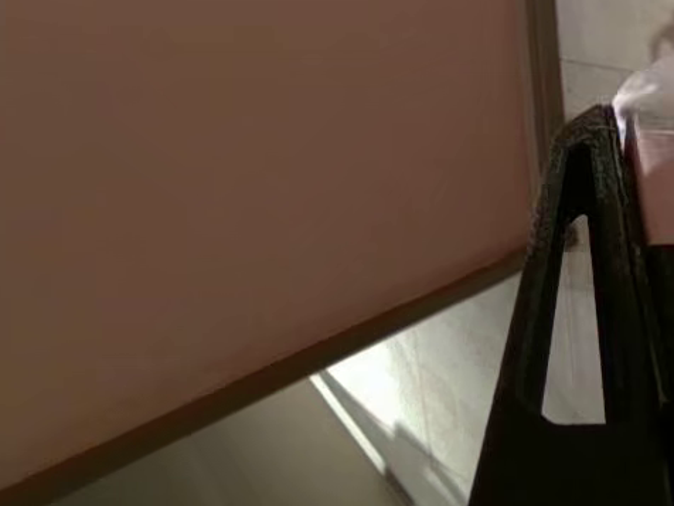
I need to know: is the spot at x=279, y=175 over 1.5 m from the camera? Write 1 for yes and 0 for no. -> 0
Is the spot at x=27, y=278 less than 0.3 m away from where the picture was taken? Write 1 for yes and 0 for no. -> 0
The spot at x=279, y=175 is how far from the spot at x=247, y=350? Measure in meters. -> Roughly 0.142 m.
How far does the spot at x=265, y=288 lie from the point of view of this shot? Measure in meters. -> Roughly 0.763 m.
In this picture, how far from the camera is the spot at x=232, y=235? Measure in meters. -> Roughly 0.734 m.
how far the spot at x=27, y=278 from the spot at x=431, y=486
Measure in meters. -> Roughly 0.867 m.
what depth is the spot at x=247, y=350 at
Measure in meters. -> Roughly 0.770 m.
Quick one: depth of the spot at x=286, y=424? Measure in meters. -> Roughly 1.552 m.
